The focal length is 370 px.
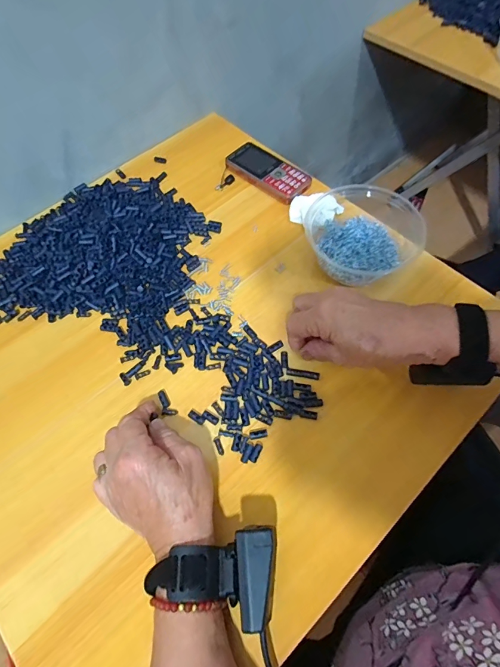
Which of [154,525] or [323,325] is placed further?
[323,325]

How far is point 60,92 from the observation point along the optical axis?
478mm

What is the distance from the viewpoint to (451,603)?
33.1 centimetres

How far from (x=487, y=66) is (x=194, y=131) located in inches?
22.36

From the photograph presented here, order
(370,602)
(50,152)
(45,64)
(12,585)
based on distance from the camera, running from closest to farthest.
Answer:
1. (12,585)
2. (370,602)
3. (45,64)
4. (50,152)

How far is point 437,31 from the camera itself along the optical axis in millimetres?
772

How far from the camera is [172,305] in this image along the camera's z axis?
18.11 inches

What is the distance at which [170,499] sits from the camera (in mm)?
302

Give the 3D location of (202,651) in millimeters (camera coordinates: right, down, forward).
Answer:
(-33, 223, 262)

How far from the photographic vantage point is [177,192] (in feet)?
1.82

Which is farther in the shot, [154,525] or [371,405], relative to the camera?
[371,405]

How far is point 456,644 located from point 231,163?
0.59 m

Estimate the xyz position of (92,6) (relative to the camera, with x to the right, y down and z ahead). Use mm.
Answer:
(-187, -388, 444)

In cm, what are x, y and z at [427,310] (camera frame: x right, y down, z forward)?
(16.2, -2.1, 34.1)

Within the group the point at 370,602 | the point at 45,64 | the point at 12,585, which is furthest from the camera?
the point at 45,64

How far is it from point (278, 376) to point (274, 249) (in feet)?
0.60

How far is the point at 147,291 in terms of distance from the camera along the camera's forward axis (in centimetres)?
46.1

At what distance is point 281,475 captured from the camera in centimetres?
36.9

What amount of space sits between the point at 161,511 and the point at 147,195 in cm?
42.8

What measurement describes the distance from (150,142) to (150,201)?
0.13 m

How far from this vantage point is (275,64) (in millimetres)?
695

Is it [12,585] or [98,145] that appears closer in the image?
[12,585]

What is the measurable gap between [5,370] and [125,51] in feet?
1.42
